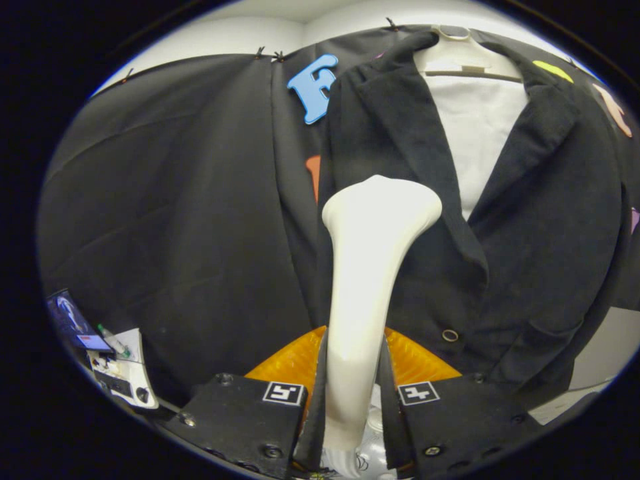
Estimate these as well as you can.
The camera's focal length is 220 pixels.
From this vantage point, how far off is the white mannequin torso at (477,127)?
Answer: 5.3 inches
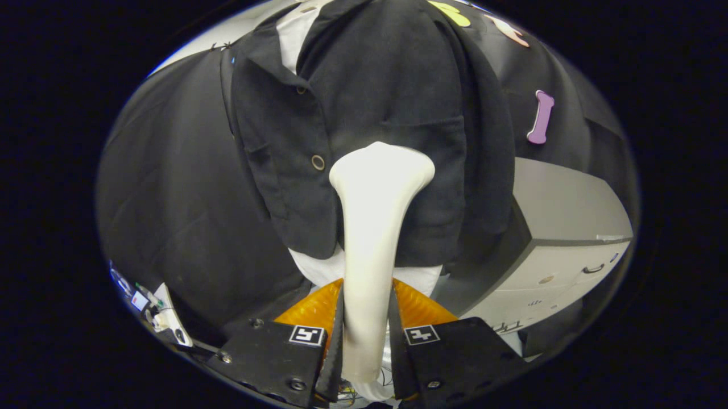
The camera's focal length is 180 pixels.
From this vantage point, how far off is the metal button at (318,162)?
Answer: 8.7 inches
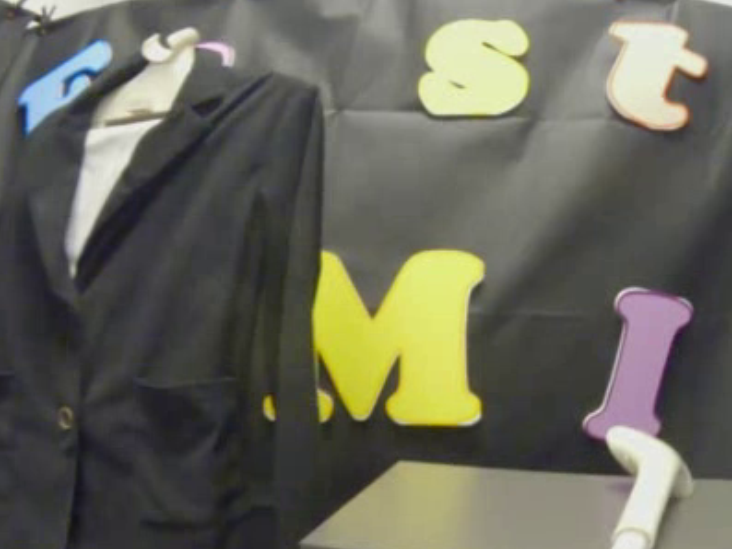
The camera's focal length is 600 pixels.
From this vantage point, how far off is the grey cabinet at (500,525)?
Answer: 17.4 inches
